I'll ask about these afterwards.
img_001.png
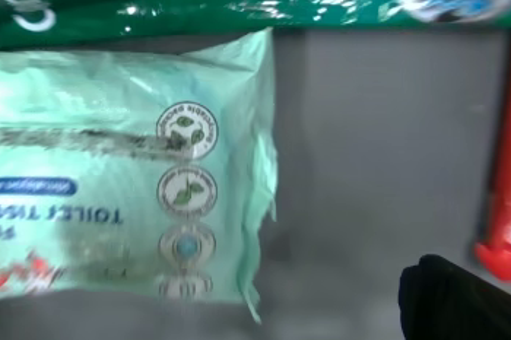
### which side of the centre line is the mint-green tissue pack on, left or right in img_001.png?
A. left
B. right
A.

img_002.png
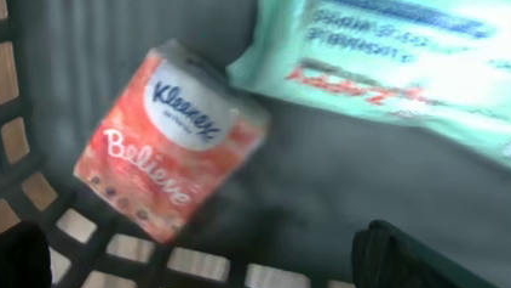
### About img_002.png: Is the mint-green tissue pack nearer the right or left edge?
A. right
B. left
A.

